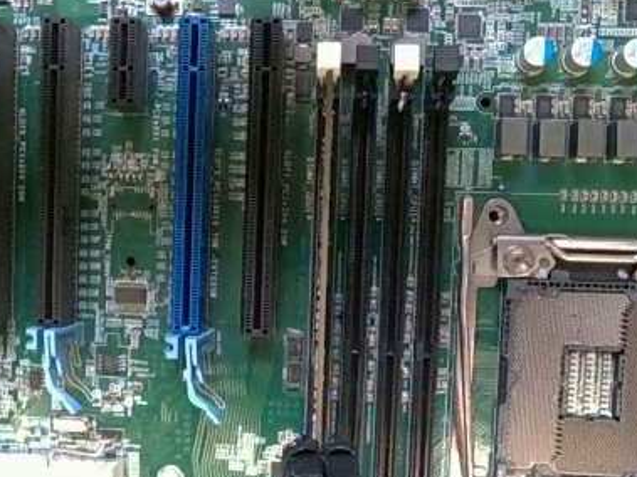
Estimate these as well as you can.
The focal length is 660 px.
How far does the camera sit from the open processor socket near <597, 358>? Use a full sentence. Answer: From the viewpoint of this photo, the open processor socket near <597, 358> is 19.1 centimetres away.
Please compare the surface at <9, 29> and the surface at <315, 466> and say which is nearer to the camera. Use a full sentence. Answer: Looking at the surface at <9, 29> and the surface at <315, 466>, what sits nearer the lens is the surface at <315, 466>.
Let me know whether the surface at <56, 86> is farther from the camera than 30 centimetres. Write 1 for yes and 0 for no. Answer: 0
camera to the surface at <73, 68> distance pls
Use a full sentence. Answer: The surface at <73, 68> appears at a camera distance of 19.2 centimetres.
How far is the surface at <363, 158> from me, looking through this camera? Use a full sentence. Answer: The camera's distance to the surface at <363, 158> comes out to 19.1 centimetres.
